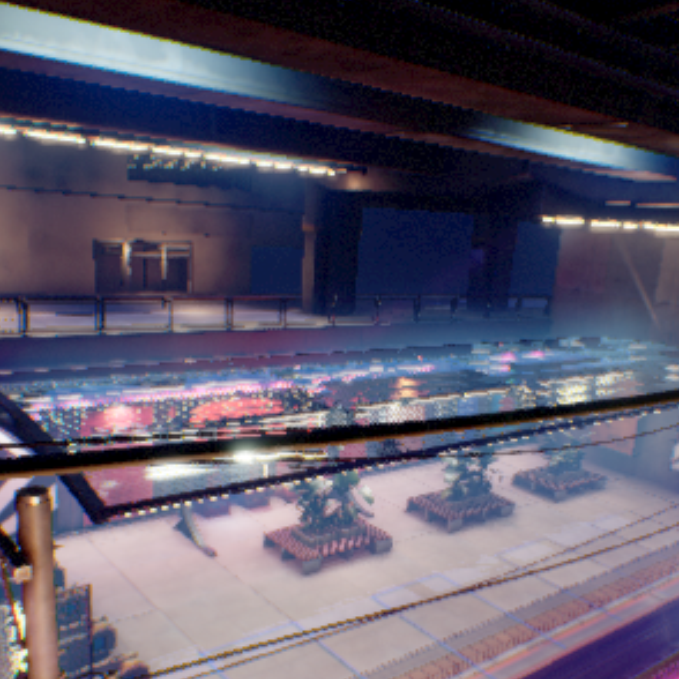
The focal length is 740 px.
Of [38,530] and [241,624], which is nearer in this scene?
[38,530]

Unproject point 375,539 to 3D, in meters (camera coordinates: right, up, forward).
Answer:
(1.35, -7.39, 26.22)

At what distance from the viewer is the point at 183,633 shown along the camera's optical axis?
67.5ft

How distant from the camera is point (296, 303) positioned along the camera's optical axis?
170ft

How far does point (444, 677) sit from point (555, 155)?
48.3ft

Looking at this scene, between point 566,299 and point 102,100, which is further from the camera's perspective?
point 566,299

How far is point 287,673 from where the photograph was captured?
18.9 m

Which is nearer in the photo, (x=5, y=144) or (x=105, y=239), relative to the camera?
(x=5, y=144)

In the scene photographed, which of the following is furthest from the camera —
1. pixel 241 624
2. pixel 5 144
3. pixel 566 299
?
pixel 5 144

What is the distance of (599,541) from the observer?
2848cm

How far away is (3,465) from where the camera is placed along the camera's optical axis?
1353mm

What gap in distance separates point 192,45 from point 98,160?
124ft

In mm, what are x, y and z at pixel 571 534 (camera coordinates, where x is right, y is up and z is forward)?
(9614, -8123, 29053)

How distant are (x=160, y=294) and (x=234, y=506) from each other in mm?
22766

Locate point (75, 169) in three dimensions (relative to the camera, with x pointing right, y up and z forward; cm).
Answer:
(-1503, 935, 4561)

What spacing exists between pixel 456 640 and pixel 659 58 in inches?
624

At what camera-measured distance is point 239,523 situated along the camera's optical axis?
28.6 metres

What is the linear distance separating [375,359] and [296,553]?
26.8 ft

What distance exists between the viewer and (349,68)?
11320 millimetres

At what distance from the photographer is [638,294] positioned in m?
37.0

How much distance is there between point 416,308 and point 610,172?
13435 millimetres

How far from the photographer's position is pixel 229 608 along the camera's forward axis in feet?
72.4

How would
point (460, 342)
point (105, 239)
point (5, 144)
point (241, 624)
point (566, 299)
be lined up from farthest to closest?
1. point (105, 239)
2. point (5, 144)
3. point (566, 299)
4. point (460, 342)
5. point (241, 624)
